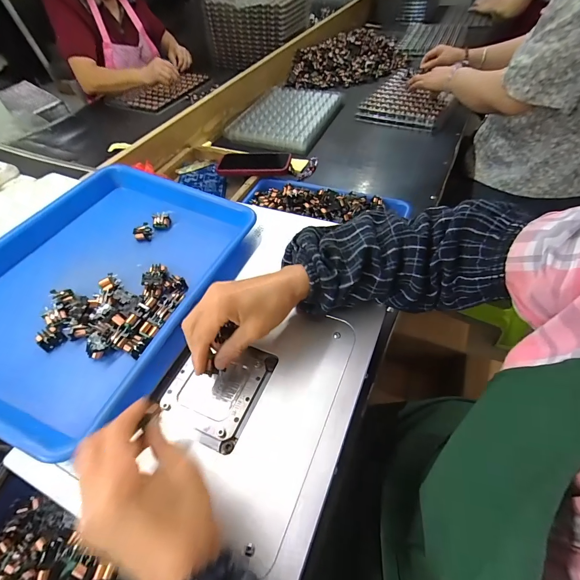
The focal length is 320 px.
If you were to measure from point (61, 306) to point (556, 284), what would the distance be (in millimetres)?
446

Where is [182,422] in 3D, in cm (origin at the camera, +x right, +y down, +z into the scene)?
(-9.6, 11.9, 28.2)

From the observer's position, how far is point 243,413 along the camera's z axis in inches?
11.13

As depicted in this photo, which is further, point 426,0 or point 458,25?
point 426,0

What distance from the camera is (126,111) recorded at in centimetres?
108.9

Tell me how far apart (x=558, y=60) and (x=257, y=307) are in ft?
2.42

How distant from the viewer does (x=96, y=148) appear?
1.05 metres

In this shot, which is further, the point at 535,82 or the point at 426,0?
the point at 426,0

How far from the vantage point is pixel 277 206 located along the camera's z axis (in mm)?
569

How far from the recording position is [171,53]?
126.4 centimetres

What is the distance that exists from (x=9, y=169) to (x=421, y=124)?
0.93 meters

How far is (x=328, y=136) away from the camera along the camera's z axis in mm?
851

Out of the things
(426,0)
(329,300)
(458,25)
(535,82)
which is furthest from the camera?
(426,0)

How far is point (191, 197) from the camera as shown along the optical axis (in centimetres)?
44.4

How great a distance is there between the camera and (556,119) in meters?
0.70

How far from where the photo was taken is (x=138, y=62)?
119.5 cm

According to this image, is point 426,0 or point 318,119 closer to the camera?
point 318,119

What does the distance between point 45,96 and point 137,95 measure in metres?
1.01

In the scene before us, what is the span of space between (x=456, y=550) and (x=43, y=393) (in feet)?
1.17

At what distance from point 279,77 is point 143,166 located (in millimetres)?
730

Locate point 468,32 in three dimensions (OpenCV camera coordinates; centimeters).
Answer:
(77.2, -111.1, 136.1)

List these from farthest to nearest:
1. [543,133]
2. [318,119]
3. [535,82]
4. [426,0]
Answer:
[426,0] > [318,119] > [543,133] > [535,82]

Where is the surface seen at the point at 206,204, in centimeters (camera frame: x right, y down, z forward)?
(-11.7, -11.9, 44.1)
